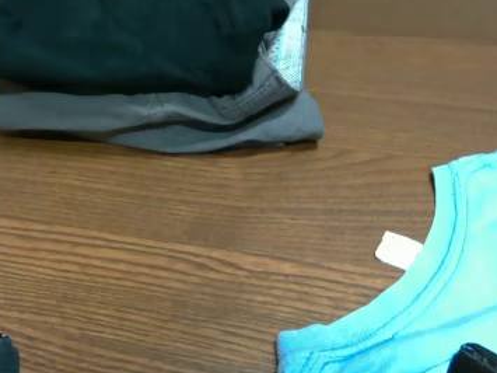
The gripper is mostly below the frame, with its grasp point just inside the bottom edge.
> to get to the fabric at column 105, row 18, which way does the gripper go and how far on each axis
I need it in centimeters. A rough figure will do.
left 9; up 5; forward 28
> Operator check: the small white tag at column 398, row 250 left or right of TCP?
right
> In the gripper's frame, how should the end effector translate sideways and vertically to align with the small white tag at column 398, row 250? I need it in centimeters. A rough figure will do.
right 10; down 8
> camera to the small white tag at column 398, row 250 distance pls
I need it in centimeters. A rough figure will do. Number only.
28
